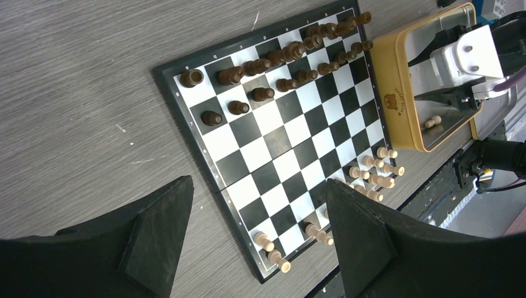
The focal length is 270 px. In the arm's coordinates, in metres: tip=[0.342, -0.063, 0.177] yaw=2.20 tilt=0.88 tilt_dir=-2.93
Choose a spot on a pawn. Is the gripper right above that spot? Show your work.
Pawn: pixel (262, 93)
Spot straight below the gripper: (195, 155)
Offset right in the image ≈ 0.068 m
Offset up in the image ≈ 0.066 m
Image right, in the arm's axes = (cos(yaw), sin(yaw)) = (cos(2.20), sin(2.20)) = (-0.589, 0.808)
Image up, in the arm's axes = (-sin(yaw), cos(yaw)) = (-0.808, -0.589)
Move = offset right × image right + offset up × image up = 0.068 × (-0.589, 0.808) + 0.066 × (-0.808, -0.589) = (-0.093, 0.016) m
New position = tip + move = (0.342, -0.063) + (-0.093, 0.016) = (0.249, -0.047) m
Distance to move = √((-0.093)² + 0.016²) = 0.094 m
Lined up (within 0.02 m)? 0.094 ≥ 0.02, so no
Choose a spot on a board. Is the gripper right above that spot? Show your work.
Board: pixel (269, 155)
Spot straight below the gripper: (195, 155)
Offset right in the image ≈ 0.087 m
Offset up in the image ≈ -0.004 m
Image right, in the arm's axes = (cos(yaw), sin(yaw)) = (cos(2.20), sin(2.20)) = (-0.589, 0.808)
Image up, in the arm's axes = (-sin(yaw), cos(yaw)) = (-0.808, -0.589)
Move = offset right × image right + offset up × image up = 0.087 × (-0.589, 0.808) + (-0.004) × (-0.808, -0.589) = (-0.048, 0.073) m
New position = tip + move = (0.342, -0.063) + (-0.048, 0.073) = (0.294, 0.010) m
Distance to move = √((-0.048)² + 0.073²) = 0.087 m
Lined up (within 0.02 m)? 0.087 ≥ 0.02, so no
